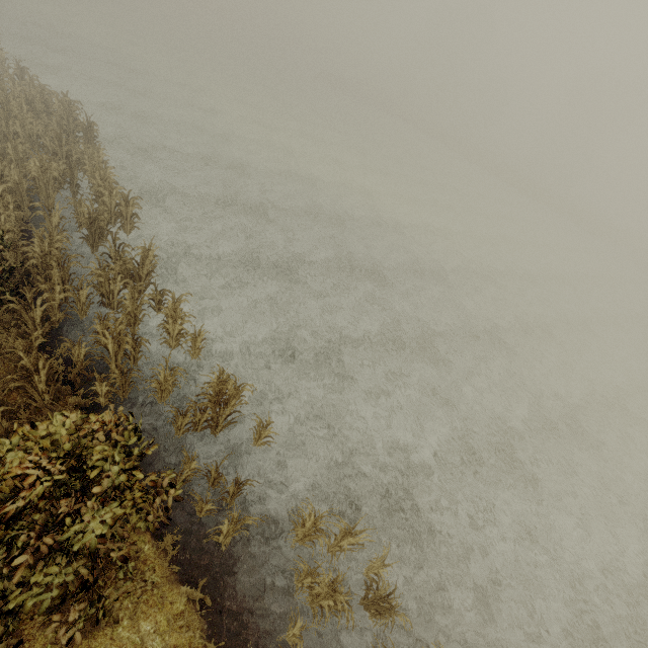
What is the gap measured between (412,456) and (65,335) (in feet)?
35.0

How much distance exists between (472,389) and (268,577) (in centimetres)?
1020

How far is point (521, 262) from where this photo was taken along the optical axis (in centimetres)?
2711

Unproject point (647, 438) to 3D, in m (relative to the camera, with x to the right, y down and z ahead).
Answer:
(15.40, 5.47, 15.42)

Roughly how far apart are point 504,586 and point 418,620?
2817 mm

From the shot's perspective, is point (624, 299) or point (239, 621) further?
point (624, 299)

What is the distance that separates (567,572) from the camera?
30.4ft

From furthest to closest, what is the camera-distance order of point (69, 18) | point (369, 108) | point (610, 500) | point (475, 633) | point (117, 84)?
point (369, 108) → point (69, 18) → point (117, 84) → point (610, 500) → point (475, 633)

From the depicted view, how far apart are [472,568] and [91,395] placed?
1066 cm

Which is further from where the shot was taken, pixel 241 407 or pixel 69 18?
pixel 69 18

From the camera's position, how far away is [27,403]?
23.6ft

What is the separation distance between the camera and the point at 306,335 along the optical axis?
12242 millimetres

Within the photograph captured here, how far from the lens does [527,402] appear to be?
14.1m

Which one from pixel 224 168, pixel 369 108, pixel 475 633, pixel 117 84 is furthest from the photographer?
pixel 369 108

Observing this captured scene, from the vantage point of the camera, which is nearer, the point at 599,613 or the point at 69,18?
the point at 599,613

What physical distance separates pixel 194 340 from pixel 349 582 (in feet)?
23.5

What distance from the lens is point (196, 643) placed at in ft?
18.8

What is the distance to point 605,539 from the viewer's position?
34.6 ft

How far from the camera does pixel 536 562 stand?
9.15 meters

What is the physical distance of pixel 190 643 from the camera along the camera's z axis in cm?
570
